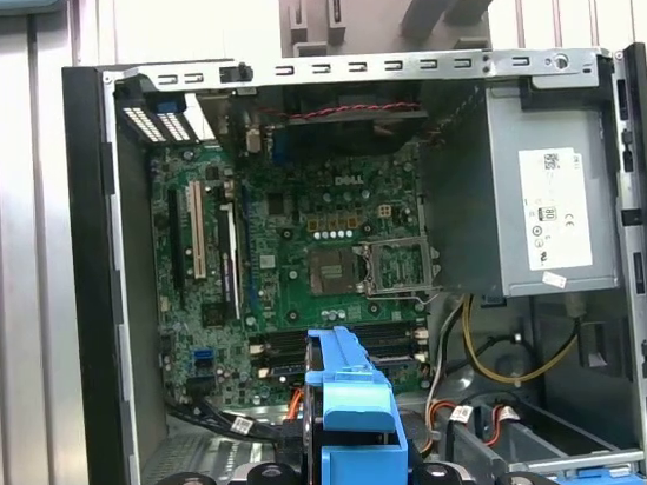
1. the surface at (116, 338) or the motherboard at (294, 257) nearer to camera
the surface at (116, 338)
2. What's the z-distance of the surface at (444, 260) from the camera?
approximately 40.0 cm
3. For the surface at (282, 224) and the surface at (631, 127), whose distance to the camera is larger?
the surface at (282, 224)
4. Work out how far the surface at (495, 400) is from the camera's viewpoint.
approximately 43.1 cm
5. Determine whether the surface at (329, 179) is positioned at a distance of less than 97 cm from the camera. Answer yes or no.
yes
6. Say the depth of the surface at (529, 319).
approximately 45.5 cm
